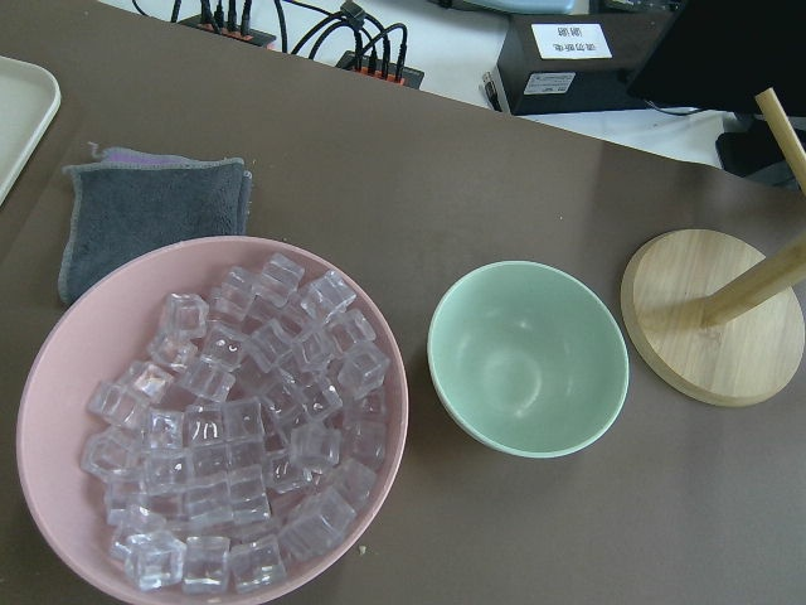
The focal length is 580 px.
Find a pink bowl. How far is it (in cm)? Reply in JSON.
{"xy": [105, 330], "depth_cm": 34.0}
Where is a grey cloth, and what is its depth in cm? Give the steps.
Location: (141, 202)
Opposite edges: (70, 233), (243, 164)
Size in the image = sqrt((243 - 70)^2 + (233 - 164)^2) = 186 px
True size ≈ 13.6 cm
Depth = focal length * true size / size in the image = 580 * 13.6 / 186 = 42.4 cm
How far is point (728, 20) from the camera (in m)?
0.45
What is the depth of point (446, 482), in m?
0.40
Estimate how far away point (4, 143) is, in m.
0.46
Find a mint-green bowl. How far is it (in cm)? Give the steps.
Location: (530, 366)
Opposite edges: (428, 359), (627, 359)
Size in the image = 627 - 428 = 199 px
True size ≈ 13.4 cm
Depth = focal length * true size / size in the image = 580 * 13.4 / 199 = 39.1 cm
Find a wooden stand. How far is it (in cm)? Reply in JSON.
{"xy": [712, 311], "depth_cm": 45.1}
